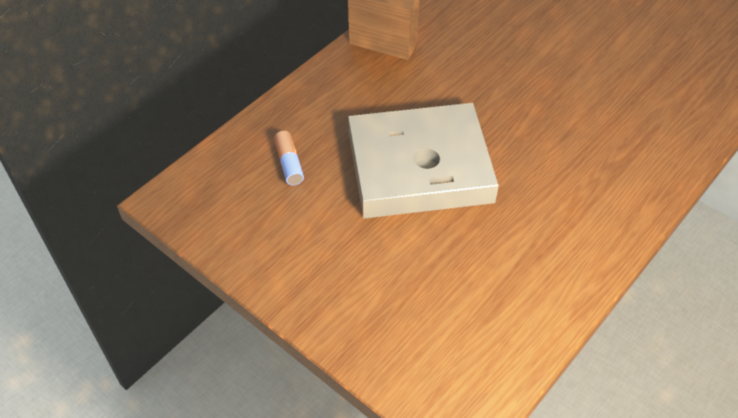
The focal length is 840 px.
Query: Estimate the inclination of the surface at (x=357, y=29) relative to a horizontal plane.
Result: 90°
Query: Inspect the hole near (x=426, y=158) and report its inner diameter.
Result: 3cm
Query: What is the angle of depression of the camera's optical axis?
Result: 52°
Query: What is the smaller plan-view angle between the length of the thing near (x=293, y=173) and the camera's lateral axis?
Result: 74°
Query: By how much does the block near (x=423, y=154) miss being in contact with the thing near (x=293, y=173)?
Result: 6cm
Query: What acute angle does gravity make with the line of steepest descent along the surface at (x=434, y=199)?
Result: 0°
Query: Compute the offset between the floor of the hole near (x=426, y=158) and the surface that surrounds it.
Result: 2cm
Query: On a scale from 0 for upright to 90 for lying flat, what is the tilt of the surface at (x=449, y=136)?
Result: 90°
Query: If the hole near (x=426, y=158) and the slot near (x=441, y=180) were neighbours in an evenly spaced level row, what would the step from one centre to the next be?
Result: 4cm
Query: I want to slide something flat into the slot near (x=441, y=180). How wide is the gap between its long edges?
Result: 1cm
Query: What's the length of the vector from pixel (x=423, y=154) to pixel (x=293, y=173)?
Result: 15cm
